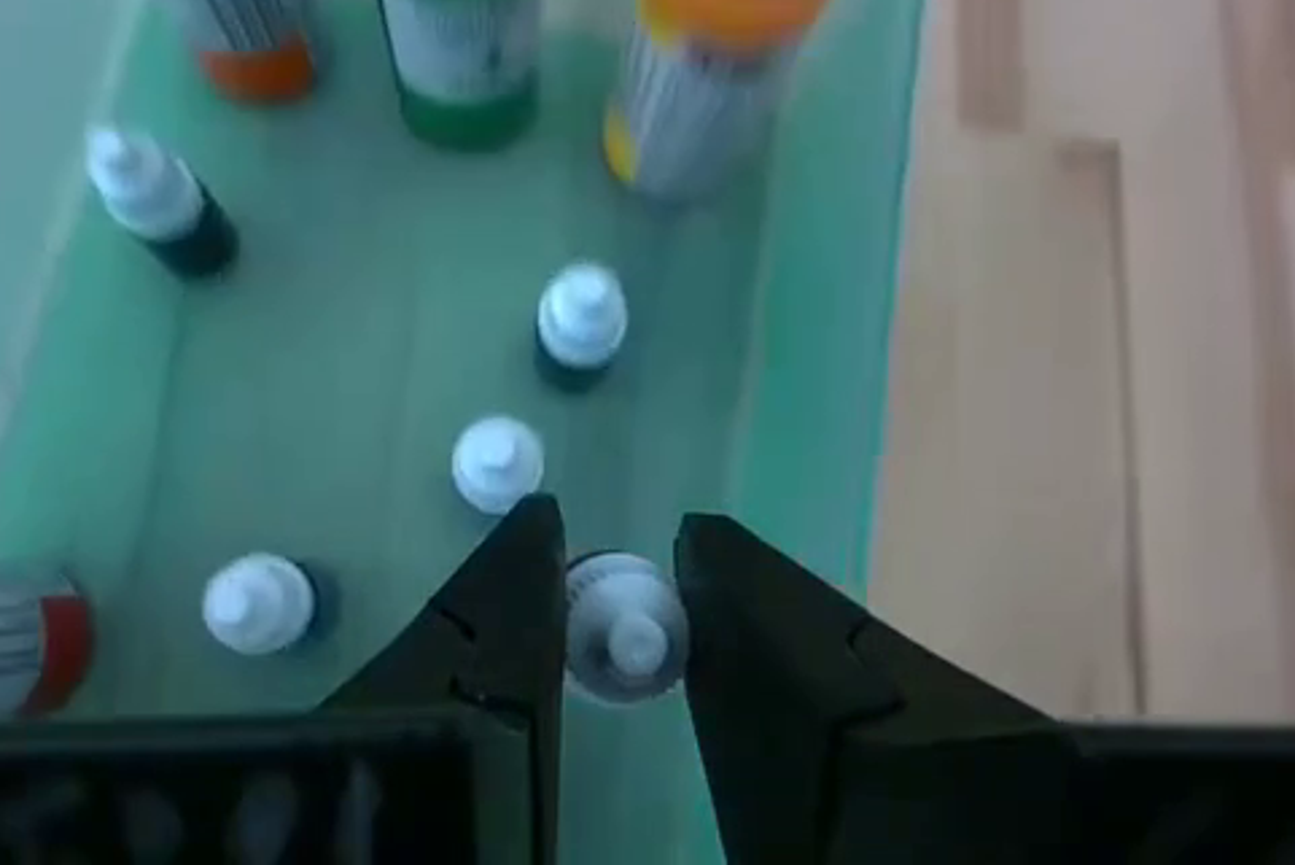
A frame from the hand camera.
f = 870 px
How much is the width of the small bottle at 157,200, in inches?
0.7 inches
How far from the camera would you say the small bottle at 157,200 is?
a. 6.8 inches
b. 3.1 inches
a.
